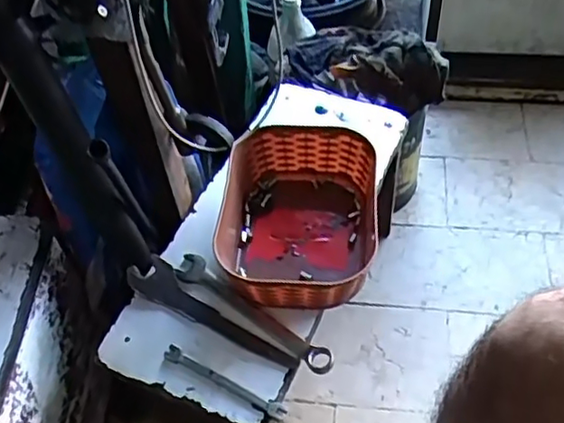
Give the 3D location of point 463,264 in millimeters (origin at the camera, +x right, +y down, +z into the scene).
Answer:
(279, 81, 946)

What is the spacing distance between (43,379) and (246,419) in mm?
223

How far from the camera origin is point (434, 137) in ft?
3.618

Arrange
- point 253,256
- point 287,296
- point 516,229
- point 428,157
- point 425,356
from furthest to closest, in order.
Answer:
point 428,157
point 516,229
point 425,356
point 253,256
point 287,296

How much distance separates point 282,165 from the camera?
29.52 inches

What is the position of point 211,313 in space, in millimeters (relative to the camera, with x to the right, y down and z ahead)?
(-74, 106, 646)

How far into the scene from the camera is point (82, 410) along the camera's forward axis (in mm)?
734

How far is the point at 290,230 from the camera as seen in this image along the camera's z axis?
699 millimetres

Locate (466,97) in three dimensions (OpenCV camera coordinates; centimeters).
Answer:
(34.7, -21.5, 115.3)

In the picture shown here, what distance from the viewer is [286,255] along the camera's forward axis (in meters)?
0.683

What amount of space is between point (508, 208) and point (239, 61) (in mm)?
492

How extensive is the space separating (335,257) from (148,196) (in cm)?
21.3

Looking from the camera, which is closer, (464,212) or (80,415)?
(80,415)

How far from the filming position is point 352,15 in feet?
4.006

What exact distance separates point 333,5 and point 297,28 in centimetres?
25.0

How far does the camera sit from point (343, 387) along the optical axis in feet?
2.747

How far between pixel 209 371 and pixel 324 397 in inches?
10.99

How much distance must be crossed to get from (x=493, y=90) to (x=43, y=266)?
2.827ft

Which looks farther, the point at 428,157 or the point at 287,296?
the point at 428,157

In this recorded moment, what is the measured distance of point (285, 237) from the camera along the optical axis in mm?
695

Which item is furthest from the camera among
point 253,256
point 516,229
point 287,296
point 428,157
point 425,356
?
point 428,157

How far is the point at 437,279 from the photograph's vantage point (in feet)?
3.060
